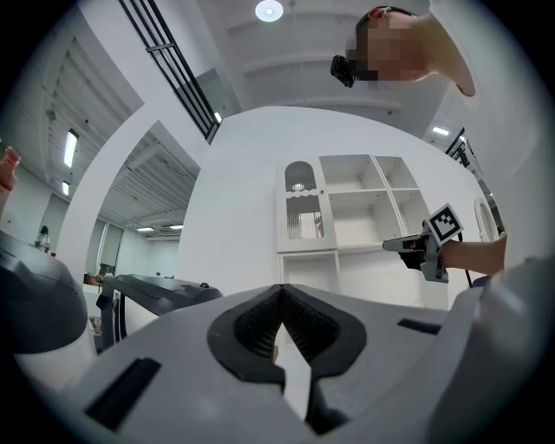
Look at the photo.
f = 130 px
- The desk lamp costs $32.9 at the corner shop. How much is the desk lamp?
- The desk lamp costs $32.9.
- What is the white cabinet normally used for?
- Storing or displaying things
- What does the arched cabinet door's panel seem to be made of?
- Clear glass
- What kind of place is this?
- A bright indoor workspace or lab
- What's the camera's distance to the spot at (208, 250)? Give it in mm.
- ~1015 mm.
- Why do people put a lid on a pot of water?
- A lid keeps the heat in so the water boils faster.
